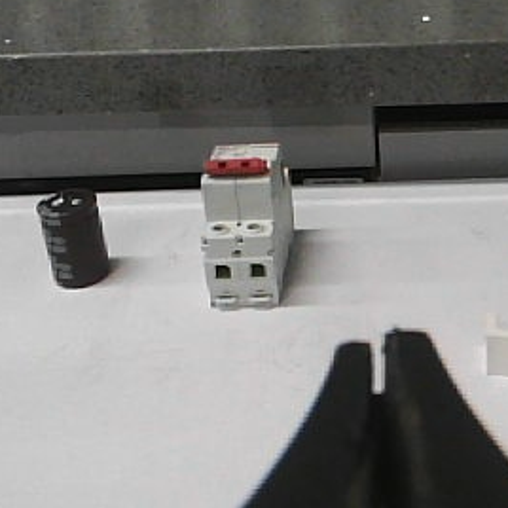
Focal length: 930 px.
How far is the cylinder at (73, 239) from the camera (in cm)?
49.8
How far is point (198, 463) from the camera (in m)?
0.378
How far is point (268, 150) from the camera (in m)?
0.486
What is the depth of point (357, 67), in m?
0.545
